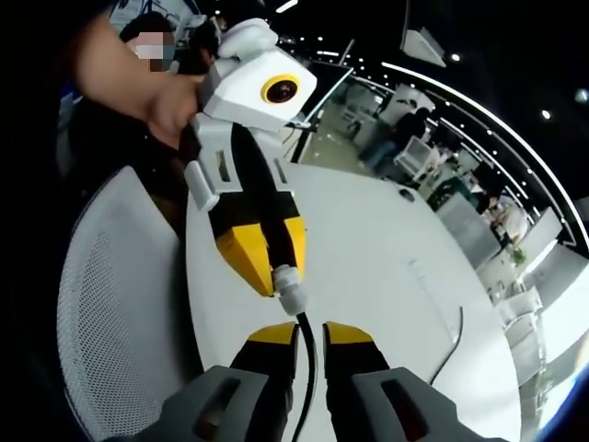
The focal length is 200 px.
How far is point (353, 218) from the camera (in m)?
0.562
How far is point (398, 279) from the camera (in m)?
0.457
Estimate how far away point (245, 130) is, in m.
0.143
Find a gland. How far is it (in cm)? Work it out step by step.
Position in the image: (287, 281)
Opposite edges: (280, 265), (297, 314)
Span in the image = √((297 − 280)² + (314 − 265)²) = 52 px
True span ≈ 3.3 cm
Distance from the camera = focal length × true span / span in the image = 200 × 3.3 / 52 = 12.7 cm
